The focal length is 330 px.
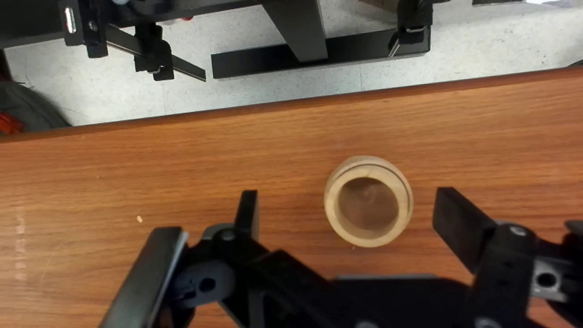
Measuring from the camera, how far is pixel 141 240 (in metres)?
0.262

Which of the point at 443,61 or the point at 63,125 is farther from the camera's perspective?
the point at 63,125

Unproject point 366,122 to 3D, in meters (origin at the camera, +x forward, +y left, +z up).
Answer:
(0.225, -0.050, 0.029)

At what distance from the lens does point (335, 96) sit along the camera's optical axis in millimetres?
233

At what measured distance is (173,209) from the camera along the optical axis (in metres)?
0.255

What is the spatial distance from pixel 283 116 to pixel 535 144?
0.161 metres

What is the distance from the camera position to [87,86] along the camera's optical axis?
1065 millimetres

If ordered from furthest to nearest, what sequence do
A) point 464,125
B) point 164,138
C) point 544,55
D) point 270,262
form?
point 544,55 → point 164,138 → point 464,125 → point 270,262

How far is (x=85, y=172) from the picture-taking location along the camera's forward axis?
26.4 cm

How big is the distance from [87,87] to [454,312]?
4.051 feet

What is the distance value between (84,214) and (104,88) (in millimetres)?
941

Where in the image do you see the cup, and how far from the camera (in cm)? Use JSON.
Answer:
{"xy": [364, 160], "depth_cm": 17.2}

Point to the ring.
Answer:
(402, 204)

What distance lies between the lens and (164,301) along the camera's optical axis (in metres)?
0.085

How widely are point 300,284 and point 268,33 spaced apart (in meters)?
0.951

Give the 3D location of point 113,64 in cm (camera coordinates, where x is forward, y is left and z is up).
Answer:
(104.3, 55.8, 31.3)

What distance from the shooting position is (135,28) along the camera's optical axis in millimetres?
341

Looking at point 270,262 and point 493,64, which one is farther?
point 493,64

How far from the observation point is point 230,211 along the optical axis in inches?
9.73
